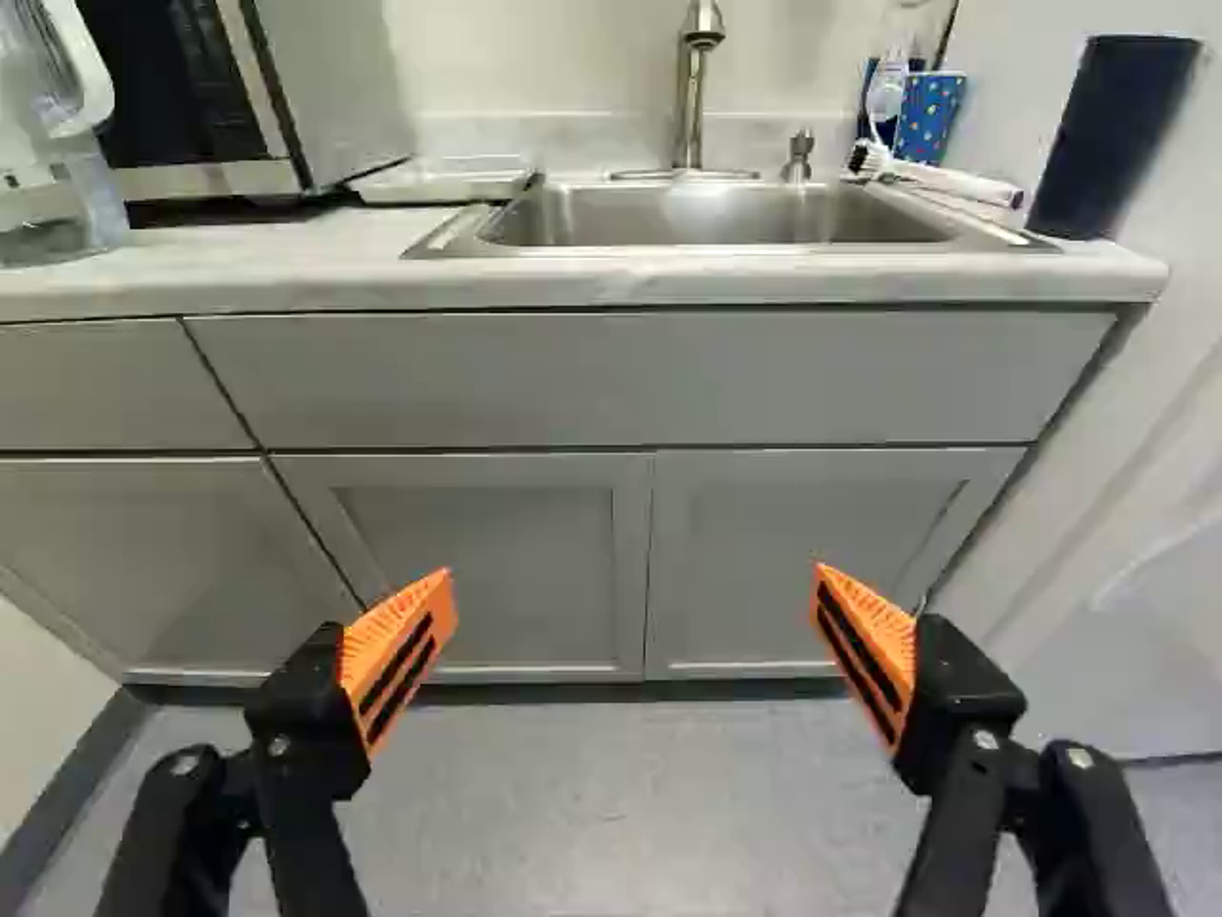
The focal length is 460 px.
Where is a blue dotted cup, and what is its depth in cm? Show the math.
Position in the image: (928, 119)
Edge pixels: (902, 110), (953, 121)
Span in the image = √((953 - 902)² + (121 - 110)²) = 52 px
True span ≈ 7.7 cm
Depth = focal length × true span / span in the image = 460 × 7.7 / 52 = 68.1 cm
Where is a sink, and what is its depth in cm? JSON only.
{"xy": [705, 220], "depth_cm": 78.7}
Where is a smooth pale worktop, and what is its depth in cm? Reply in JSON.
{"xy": [247, 268], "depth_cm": 40.9}
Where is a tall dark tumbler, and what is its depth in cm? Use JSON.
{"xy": [1117, 134], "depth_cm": 39.9}
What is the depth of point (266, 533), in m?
0.601
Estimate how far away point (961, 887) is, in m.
0.078
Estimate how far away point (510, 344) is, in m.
0.442
